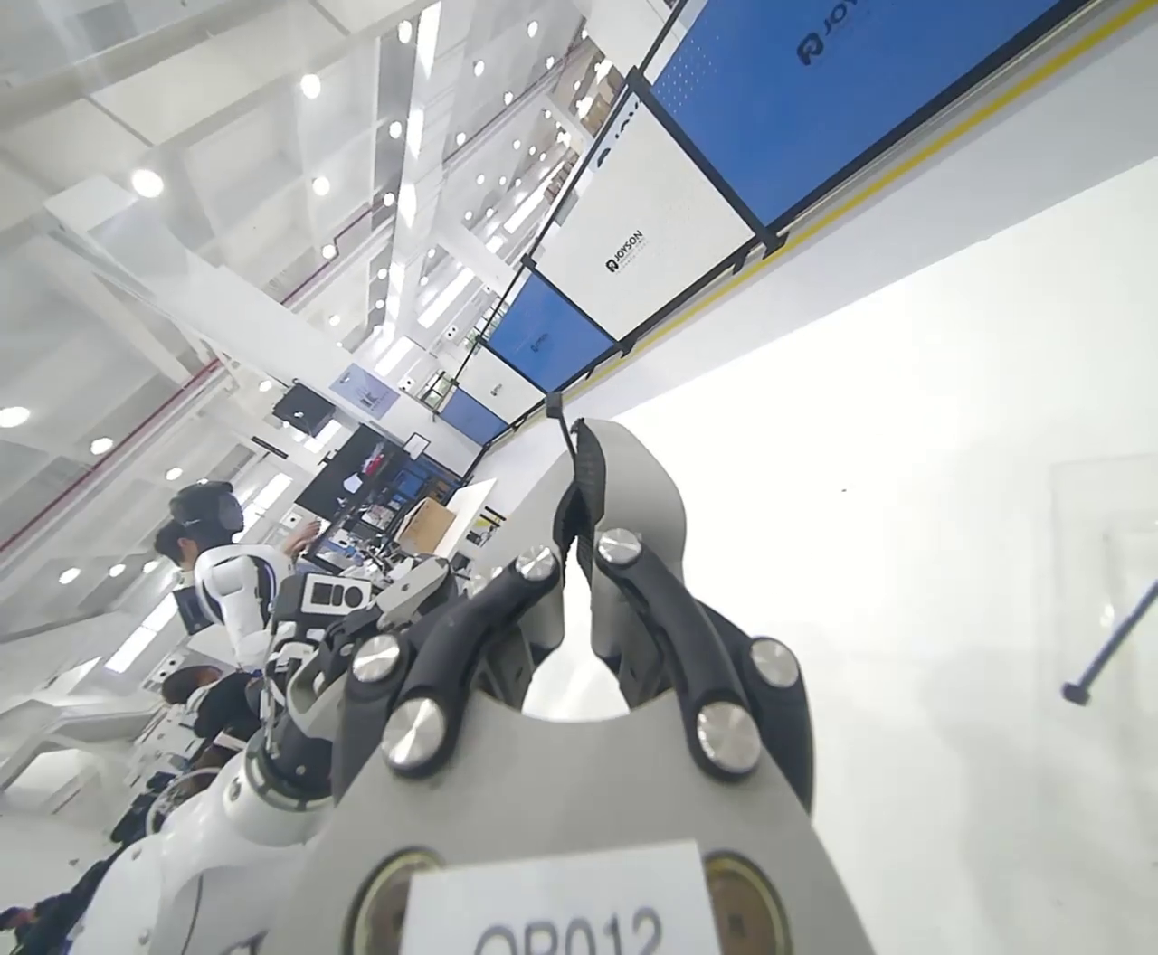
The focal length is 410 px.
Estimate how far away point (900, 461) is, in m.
0.265
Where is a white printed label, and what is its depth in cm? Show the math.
Pixel: (625, 900)
Edge pixels: (409, 898), (708, 898)
Apparent span = 708 - 409 = 299 px
Actual span ≈ 3.2 cm
Distance from the camera = focal length × actual span / apparent span = 410 × 3.2 / 299 = 4.4 cm
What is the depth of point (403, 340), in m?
5.391
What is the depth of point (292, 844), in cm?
27.2
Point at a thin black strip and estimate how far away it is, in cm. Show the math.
Pixel: (637, 84)
Edge pixels: (628, 73), (771, 245)
Apparent span = √((771 - 628)² + (245 - 73)²) = 224 px
Actual span ≈ 91.0 cm
Distance from the camera = focal length × actual span / apparent span = 410 × 91.0 / 224 = 166.6 cm
